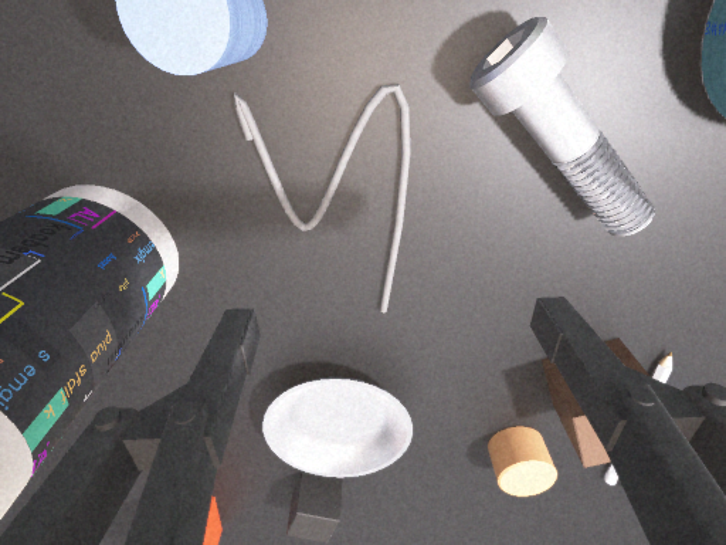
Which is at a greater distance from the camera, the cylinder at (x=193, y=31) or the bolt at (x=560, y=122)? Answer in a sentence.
Of the two, the cylinder at (x=193, y=31) and the bolt at (x=560, y=122), the farther is the bolt.
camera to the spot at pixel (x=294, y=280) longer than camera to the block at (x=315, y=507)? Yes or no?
No.
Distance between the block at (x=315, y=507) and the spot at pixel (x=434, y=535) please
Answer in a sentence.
Measured in 3D, the distance from the block at (x=315, y=507) to the spot at pixel (x=434, y=535) is 127 mm.
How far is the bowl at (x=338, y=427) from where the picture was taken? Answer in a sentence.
The bowl at (x=338, y=427) has a depth from the camera of 265 mm.
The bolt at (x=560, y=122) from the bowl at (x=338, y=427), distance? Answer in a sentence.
The 3D distance between the bolt at (x=560, y=122) and the bowl at (x=338, y=427) comes to 213 mm.
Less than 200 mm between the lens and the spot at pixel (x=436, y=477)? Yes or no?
No.
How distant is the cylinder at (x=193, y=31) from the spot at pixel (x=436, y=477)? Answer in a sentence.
Going straight from the spot at pixel (x=436, y=477) to the cylinder at (x=193, y=31) covers 302 mm.
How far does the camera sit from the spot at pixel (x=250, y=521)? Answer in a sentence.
The distance between the lens and the spot at pixel (x=250, y=521) is 331 mm.
